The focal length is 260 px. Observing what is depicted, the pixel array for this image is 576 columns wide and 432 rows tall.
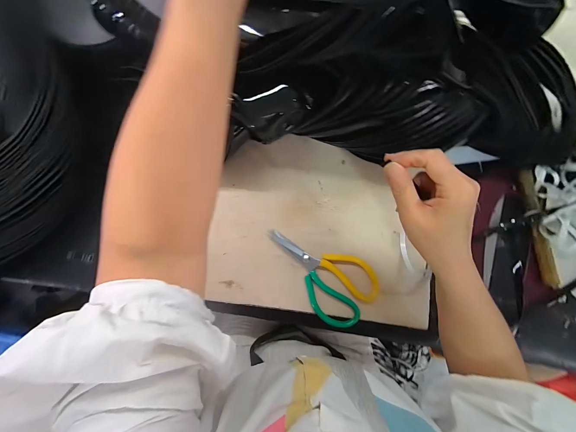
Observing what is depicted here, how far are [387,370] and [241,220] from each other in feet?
3.26

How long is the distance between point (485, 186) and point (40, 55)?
0.73 metres

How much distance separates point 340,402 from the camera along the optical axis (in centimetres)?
28.0

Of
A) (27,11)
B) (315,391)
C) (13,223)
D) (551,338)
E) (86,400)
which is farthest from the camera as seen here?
(551,338)

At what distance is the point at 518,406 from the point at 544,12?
42.2 cm

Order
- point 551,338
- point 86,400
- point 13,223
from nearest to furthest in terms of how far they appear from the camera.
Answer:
1. point 86,400
2. point 13,223
3. point 551,338

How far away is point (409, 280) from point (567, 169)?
381mm

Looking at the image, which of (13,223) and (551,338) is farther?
(551,338)

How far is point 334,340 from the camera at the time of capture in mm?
503

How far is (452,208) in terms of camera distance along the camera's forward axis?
0.751 feet

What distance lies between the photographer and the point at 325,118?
1.220ft

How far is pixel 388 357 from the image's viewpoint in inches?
41.59

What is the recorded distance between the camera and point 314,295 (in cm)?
40.4

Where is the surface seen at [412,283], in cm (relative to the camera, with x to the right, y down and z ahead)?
(20.0, 10.9, 41.0)

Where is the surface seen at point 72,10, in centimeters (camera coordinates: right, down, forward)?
(-28.7, -27.5, 34.1)

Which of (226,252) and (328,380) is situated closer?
(328,380)

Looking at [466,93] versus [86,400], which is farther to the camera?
[466,93]

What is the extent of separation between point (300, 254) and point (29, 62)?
1.462ft

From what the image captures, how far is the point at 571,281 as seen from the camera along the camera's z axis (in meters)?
0.46

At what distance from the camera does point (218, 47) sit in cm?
17.8

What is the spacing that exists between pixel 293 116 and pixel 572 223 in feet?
1.75

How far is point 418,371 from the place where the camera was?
1057 mm

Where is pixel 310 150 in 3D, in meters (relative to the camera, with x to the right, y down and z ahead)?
(0.040, -0.115, 0.448)
